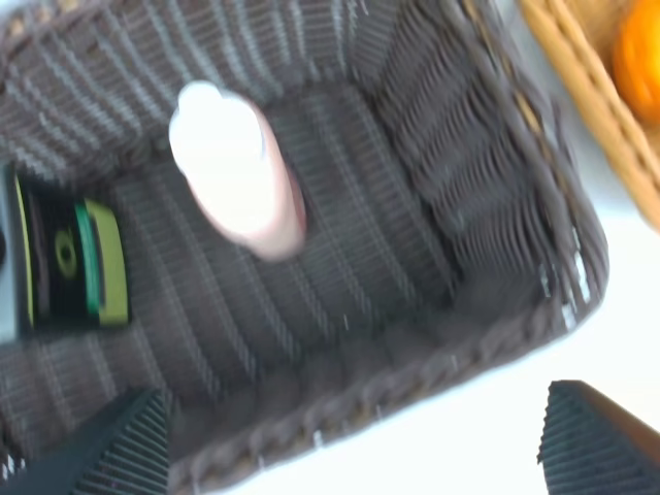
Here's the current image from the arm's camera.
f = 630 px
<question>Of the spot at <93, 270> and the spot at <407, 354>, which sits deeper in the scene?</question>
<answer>From the camera's viewpoint, the farther of the spot at <93, 270> and the spot at <407, 354> is the spot at <93, 270>.</answer>
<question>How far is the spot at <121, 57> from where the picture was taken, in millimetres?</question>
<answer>Looking through the camera, the spot at <121, 57> is about 270 mm away.</answer>
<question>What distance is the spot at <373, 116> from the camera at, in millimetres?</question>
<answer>Along the camera's viewing axis, the spot at <373, 116> is 312 mm out.</answer>
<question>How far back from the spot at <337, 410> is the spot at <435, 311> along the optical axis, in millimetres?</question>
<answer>The additional distance from the camera to the spot at <435, 311>, beyond the spot at <337, 410>, is 87 mm.</answer>
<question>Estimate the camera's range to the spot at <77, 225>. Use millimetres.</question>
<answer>The spot at <77, 225> has a depth from the camera of 251 mm.</answer>
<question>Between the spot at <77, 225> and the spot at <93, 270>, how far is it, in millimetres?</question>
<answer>Measured in 3D, the distance from the spot at <93, 270> to the spot at <77, 225> is 20 mm.</answer>
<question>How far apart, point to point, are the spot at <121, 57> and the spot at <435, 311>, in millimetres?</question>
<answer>In the real scene, the spot at <121, 57> and the spot at <435, 311> are separated by 177 mm, point to point.</answer>
